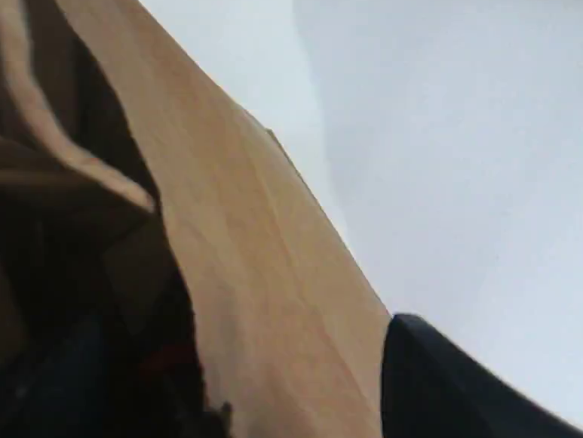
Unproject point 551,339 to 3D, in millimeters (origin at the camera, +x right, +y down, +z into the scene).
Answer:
(130, 60, 359)

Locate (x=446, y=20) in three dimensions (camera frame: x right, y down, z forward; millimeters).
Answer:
(92, -118, 414)

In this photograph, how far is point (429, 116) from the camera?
1.322 feet

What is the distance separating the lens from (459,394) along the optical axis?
0.296 ft

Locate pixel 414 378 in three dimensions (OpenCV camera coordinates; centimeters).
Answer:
(1.8, 2.3, 10.3)

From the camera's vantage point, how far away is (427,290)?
1.247 feet

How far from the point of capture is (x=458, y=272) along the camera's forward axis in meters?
0.378

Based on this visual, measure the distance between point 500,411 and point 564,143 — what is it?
1.062 ft

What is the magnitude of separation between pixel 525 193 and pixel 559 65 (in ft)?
0.248

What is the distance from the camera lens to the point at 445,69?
0.407m

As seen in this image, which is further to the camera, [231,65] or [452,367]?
[231,65]

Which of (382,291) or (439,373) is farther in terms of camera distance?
(382,291)

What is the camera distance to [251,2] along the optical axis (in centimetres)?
45.3

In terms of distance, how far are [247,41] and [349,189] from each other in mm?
124

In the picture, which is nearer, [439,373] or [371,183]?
[439,373]

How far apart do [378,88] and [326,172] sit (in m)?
0.059

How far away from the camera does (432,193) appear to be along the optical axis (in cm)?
39.2

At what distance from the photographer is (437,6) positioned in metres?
0.418

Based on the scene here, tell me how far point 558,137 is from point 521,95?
0.102 ft

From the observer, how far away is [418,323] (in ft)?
0.366

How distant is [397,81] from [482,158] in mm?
69
